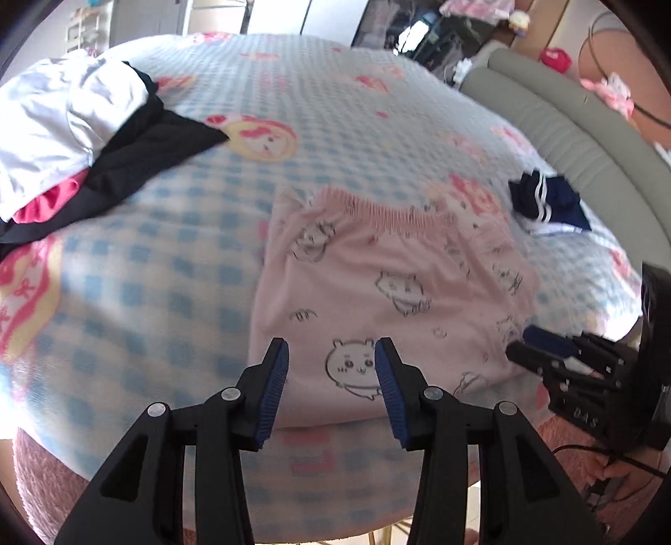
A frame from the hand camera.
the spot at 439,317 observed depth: 18.5 centimetres
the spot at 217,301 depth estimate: 14.4 centimetres
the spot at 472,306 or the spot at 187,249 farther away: The spot at 472,306
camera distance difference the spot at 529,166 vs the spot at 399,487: 41.0 centimetres
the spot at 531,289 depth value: 22.5 centimetres
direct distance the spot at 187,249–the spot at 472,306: 23.2 centimetres
